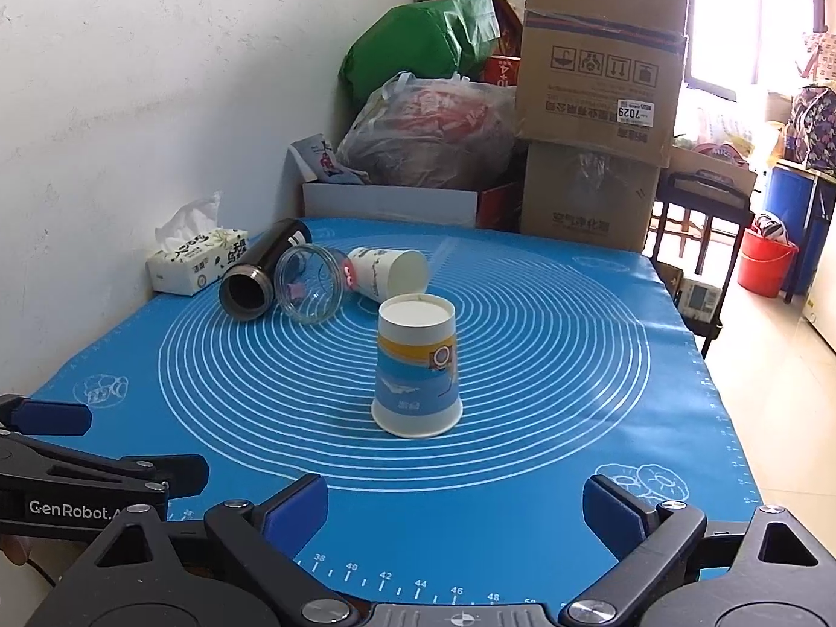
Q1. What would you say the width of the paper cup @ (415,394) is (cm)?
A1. 5.4

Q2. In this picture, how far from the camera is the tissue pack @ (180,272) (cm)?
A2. 48.7

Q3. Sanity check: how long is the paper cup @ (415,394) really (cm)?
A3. 10.4

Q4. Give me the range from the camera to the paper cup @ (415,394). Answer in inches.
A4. 12.1

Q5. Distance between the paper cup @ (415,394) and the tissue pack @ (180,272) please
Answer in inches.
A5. 16.0

